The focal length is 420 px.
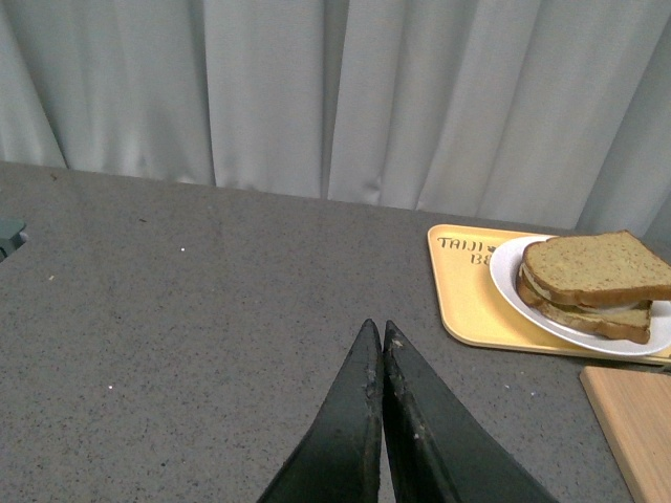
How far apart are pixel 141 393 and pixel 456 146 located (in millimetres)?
499

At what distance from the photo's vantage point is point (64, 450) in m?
0.323

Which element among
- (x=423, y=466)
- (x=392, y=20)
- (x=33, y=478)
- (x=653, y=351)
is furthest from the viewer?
(x=392, y=20)

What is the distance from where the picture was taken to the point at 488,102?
1.809ft

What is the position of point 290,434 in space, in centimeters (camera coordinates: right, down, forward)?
(-3.7, 14.7, 34.7)

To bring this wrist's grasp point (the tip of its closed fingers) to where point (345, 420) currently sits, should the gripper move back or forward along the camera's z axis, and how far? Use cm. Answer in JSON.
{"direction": "back", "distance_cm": 3.6}

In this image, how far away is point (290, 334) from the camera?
439 mm

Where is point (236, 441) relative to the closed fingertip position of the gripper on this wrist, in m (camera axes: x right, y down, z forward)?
(-0.091, 0.131, 0.237)

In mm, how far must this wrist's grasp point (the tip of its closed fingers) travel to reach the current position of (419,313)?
392

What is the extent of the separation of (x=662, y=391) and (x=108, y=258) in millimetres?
624

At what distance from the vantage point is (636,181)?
24.16 inches

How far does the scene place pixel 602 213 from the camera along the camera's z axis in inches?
25.86

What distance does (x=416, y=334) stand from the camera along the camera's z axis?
0.454 meters

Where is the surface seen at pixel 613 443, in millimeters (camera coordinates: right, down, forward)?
(241, 161, 358)

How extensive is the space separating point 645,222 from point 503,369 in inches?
16.56

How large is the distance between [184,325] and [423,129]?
41.4 cm

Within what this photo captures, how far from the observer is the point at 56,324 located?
0.427 m

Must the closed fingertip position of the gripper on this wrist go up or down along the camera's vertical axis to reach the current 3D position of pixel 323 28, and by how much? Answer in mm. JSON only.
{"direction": "up", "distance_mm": 315}

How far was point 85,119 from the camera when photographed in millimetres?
659

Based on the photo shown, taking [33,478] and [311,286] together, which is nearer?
[33,478]

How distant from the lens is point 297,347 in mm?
425

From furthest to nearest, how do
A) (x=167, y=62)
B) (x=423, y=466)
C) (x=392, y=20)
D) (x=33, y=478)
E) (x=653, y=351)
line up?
(x=167, y=62) → (x=392, y=20) → (x=653, y=351) → (x=33, y=478) → (x=423, y=466)

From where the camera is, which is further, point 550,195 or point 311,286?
point 550,195

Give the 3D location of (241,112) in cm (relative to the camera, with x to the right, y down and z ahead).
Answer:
(-13.7, -21.2, 61.1)

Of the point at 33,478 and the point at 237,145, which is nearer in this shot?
the point at 33,478

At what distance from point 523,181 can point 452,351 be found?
0.326m

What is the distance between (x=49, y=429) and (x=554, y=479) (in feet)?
1.342
